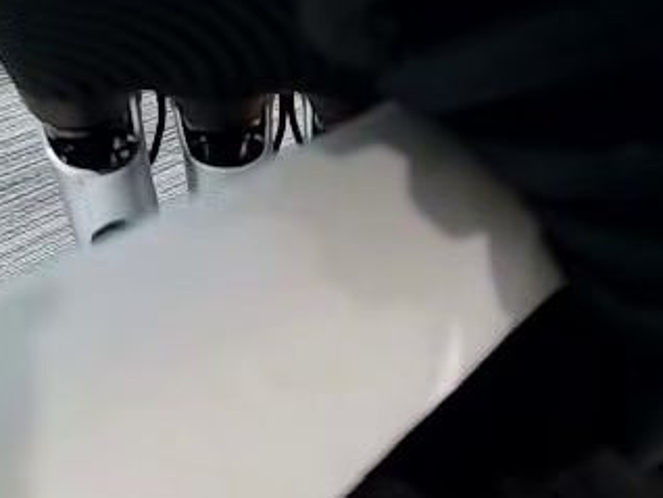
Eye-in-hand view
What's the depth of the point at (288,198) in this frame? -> 74 mm.
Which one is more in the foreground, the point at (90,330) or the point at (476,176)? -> The point at (90,330).
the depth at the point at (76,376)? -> 59 mm.
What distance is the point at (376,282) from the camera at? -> 75 mm.
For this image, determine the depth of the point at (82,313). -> 62 mm.
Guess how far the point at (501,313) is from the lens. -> 81 mm.
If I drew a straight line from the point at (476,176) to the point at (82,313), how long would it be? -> 49 mm.
